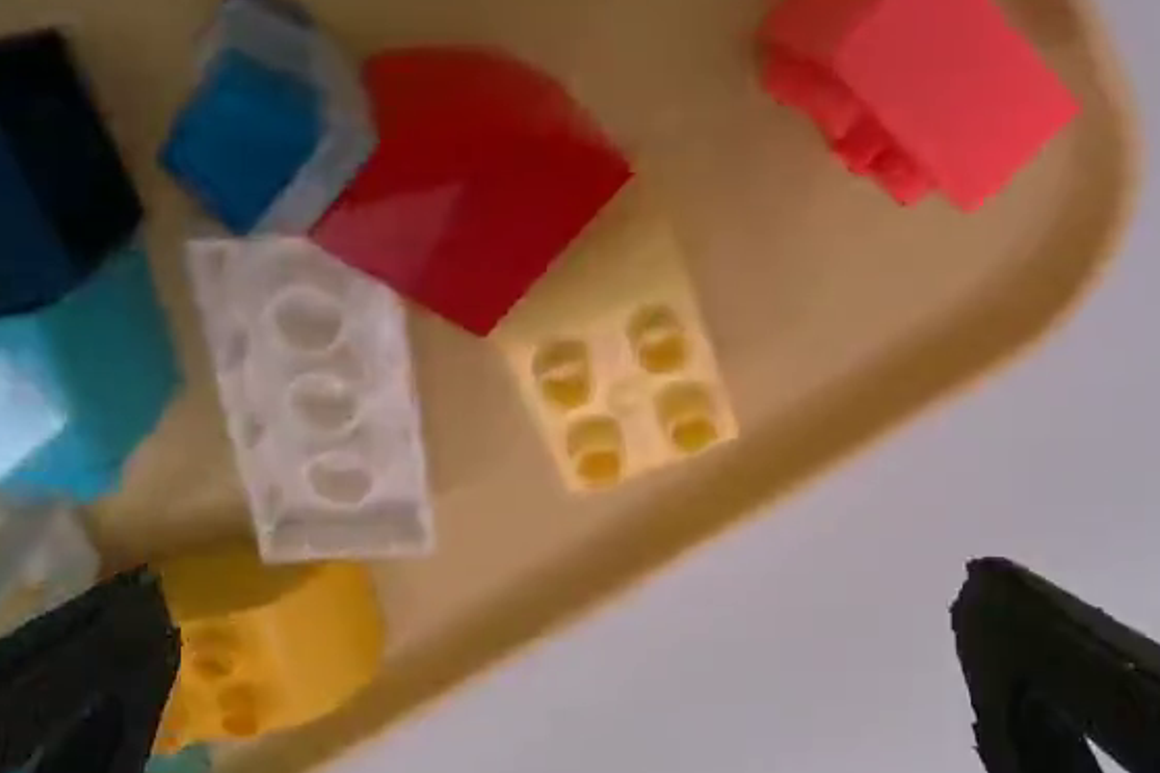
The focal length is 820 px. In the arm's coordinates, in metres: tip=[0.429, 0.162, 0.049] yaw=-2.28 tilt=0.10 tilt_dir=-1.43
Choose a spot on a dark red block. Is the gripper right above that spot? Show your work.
Dark red block: pixel (475, 192)
Where the gripper would land: (548, 404)
Gap right in the picture ≈ -0.010 m
Gap up in the picture ≈ 0.041 m
Picture right, in the arm's axes = (cos(yaw), sin(yaw)) = (cos(-2.28), sin(-2.28)) = (-0.651, -0.759)
Picture up, in the arm's axes = (-sin(yaw), cos(yaw)) = (0.759, -0.651)
Move = gap right × picture right + gap up × picture up = -0.010 × (-0.651, -0.759) + 0.041 × (0.759, -0.651) = (0.038, -0.019) m
New position = tip + move = (0.429, 0.162) + (0.038, -0.019) = (0.467, 0.143) m
Distance to move = √(0.038² + (-0.019)²) = 0.042 m
Lined up (within 0.02 m)? 0.042 ≥ 0.02, so no
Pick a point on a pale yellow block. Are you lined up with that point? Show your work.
Pale yellow block: pixel (618, 379)
Where the gripper would land: (548, 404)
Gap right in the picture ≈ 0.012 m
Gap up in the picture ≈ 0.005 m
Picture right, in the arm's axes = (cos(yaw), sin(yaw)) = (cos(-2.28), sin(-2.28)) = (-0.651, -0.759)
Picture up, in the arm's axes = (-sin(yaw), cos(yaw)) = (0.759, -0.651)
Move = gap right × picture right + gap up × picture up = 0.012 × (-0.651, -0.759) + 0.005 × (0.759, -0.651) = (-0.004, -0.012) m
New position = tip + move = (0.429, 0.162) + (-0.004, -0.012) = (0.425, 0.150) m
Distance to move = √((-0.004)² + (-0.012)²) = 0.013 m
Lined up (within 0.02 m)? 0.013 < 0.02, so yes
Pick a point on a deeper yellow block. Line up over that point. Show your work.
Deeper yellow block: pixel (300, 641)
Where the gripper would land: (548, 404)
Gap right in the picture ≈ -0.049 m
Gap up in the picture ≈ -0.053 m
Picture right, in the arm's axes = (cos(yaw), sin(yaw)) = (cos(-2.28), sin(-2.28)) = (-0.651, -0.759)
Picture up, in the arm's axes = (-sin(yaw), cos(yaw)) = (0.759, -0.651)
Move = gap right × picture right + gap up × picture up = -0.049 × (-0.651, -0.759) + (-0.053) × (0.759, -0.651) = (-0.008, 0.072) m
New position = tip + move = (0.429, 0.162) + (-0.008, 0.072) = (0.421, 0.234) m
Distance to move = √((-0.008)² + 0.072²) = 0.072 m
Lined up to begin with (within 0.02 m)? 0.072 ≥ 0.02, so no
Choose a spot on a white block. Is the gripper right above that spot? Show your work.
White block: pixel (312, 410)
Where the gripper would land: (548, 404)
Gap right in the picture ≈ -0.042 m
Gap up in the picture ≈ -0.003 m
Picture right, in the arm's axes = (cos(yaw), sin(yaw)) = (cos(-2.28), sin(-2.28)) = (-0.651, -0.759)
Picture up, in the arm's axes = (-sin(yaw), cos(yaw)) = (0.759, -0.651)
Move = gap right × picture right + gap up × picture up = -0.042 × (-0.651, -0.759) + (-0.003) × (0.759, -0.651) = (0.025, 0.034) m
New position = tip + move = (0.429, 0.162) + (0.025, 0.034) = (0.454, 0.196) m
Distance to move = √(0.025² + 0.034²) = 0.042 m
Lined up (within 0.02 m)? 0.042 ≥ 0.02, so no
